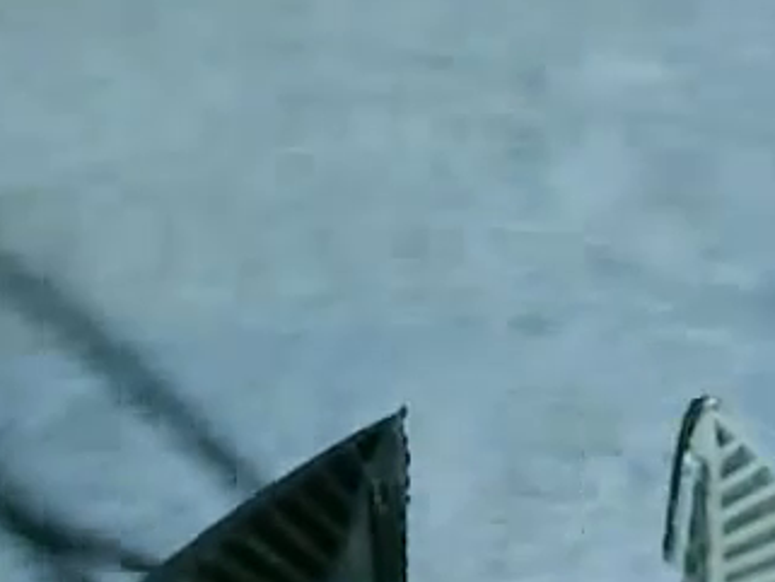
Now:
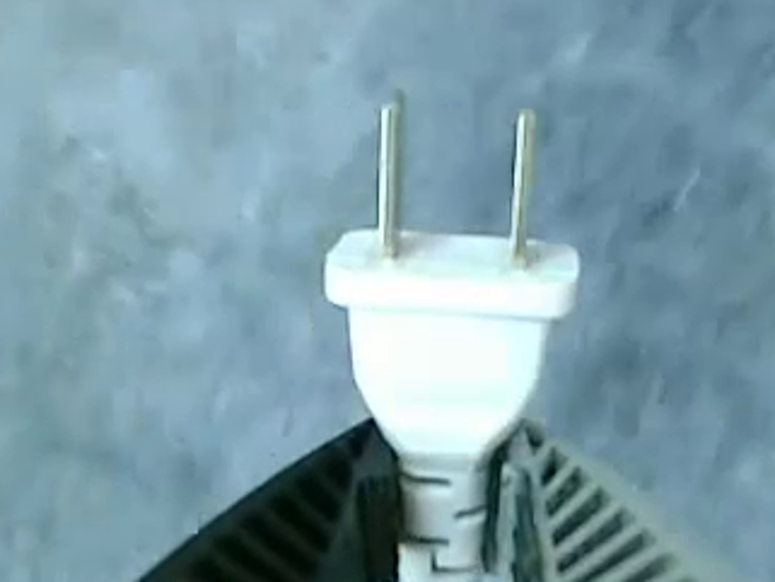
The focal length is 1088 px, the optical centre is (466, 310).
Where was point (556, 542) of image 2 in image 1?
on the gripper
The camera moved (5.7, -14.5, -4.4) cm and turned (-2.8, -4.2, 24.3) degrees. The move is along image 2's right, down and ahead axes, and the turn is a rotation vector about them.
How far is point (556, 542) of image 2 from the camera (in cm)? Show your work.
In image 1: it moves with the camera, so can't triangulate
Depth ≈ 10.5 cm
